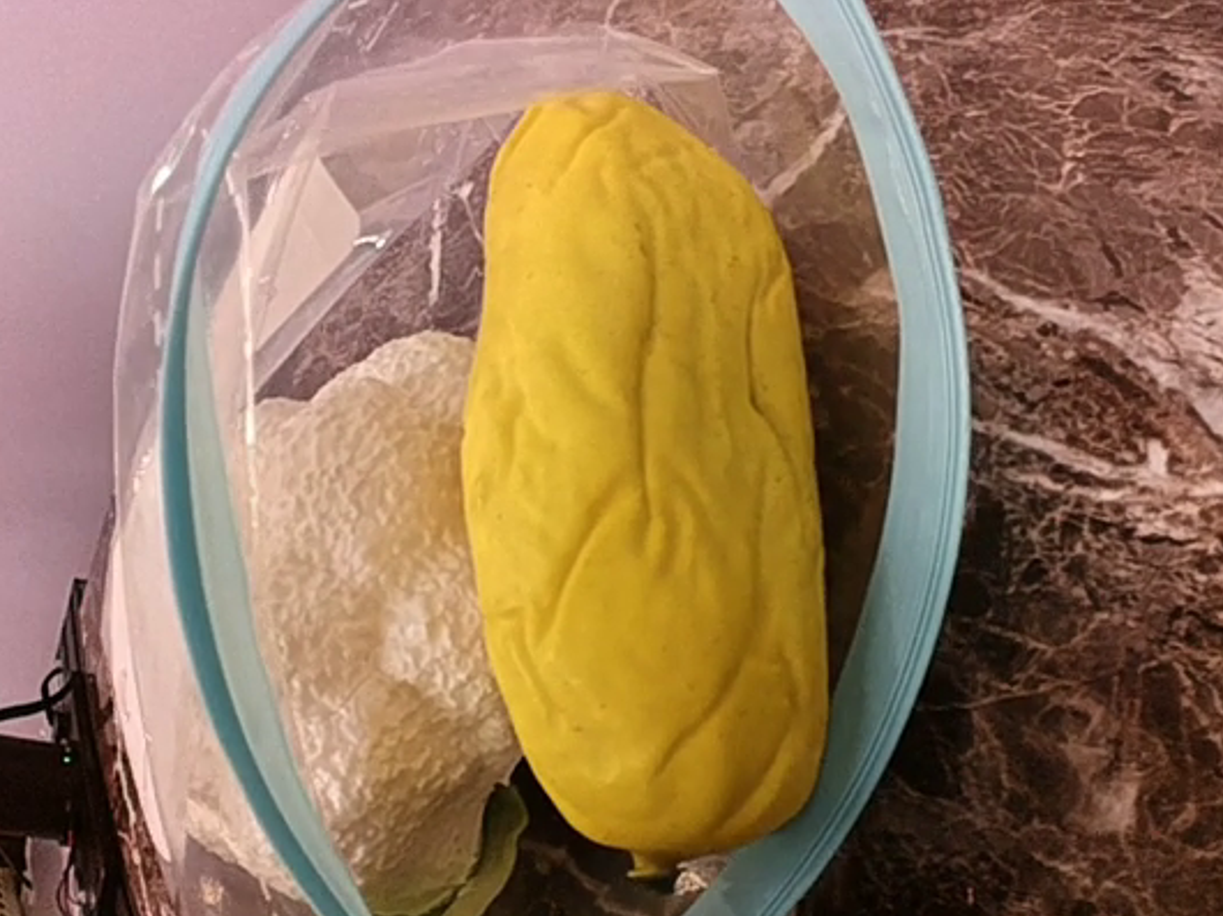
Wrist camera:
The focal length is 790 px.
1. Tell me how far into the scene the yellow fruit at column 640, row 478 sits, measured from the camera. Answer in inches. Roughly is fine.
3 in
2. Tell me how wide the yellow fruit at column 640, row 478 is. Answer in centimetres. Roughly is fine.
4 cm
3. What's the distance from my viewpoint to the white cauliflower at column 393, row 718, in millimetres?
108 mm
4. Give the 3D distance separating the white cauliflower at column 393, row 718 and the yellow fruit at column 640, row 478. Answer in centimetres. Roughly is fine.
5 cm
